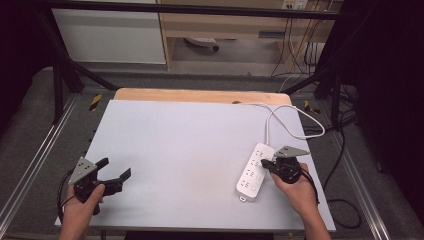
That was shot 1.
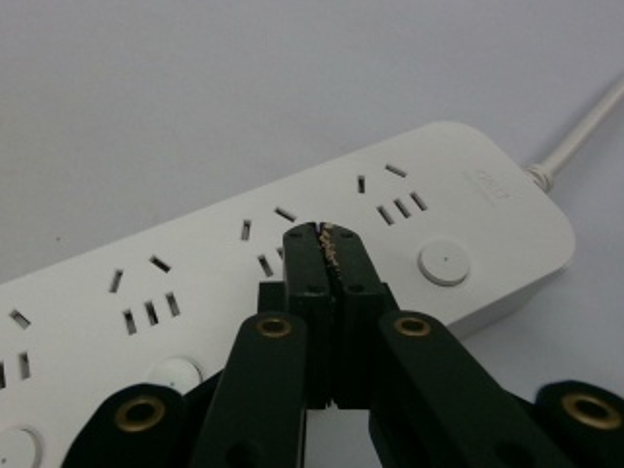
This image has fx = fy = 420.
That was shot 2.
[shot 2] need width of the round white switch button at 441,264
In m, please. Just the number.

0.014

